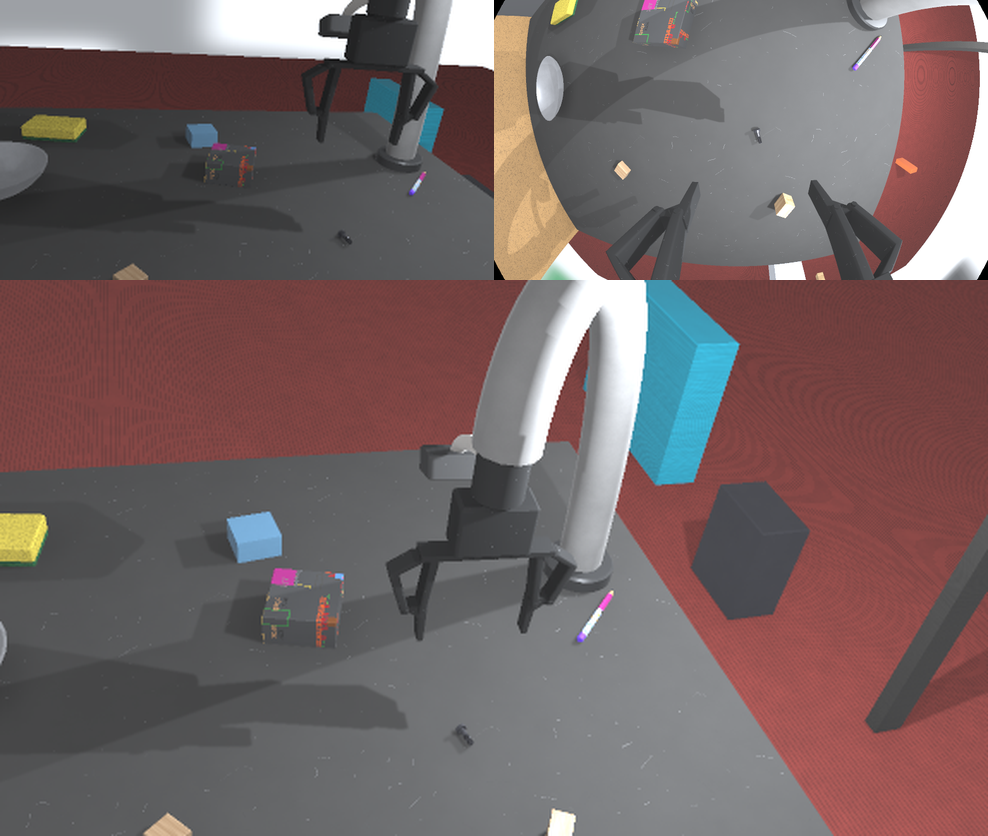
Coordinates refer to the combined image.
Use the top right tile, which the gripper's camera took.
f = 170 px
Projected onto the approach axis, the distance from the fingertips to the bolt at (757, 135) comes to one hundred forty-five millimetres.
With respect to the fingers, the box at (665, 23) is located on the left.
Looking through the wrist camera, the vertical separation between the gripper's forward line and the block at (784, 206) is one hundred twenty-five millimetres down.
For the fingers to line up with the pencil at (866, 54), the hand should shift two hundred eight millimetres to the right.
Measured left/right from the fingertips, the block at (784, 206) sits sixty-six millimetres to the right.
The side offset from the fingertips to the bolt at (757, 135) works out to fourteen millimetres to the right.
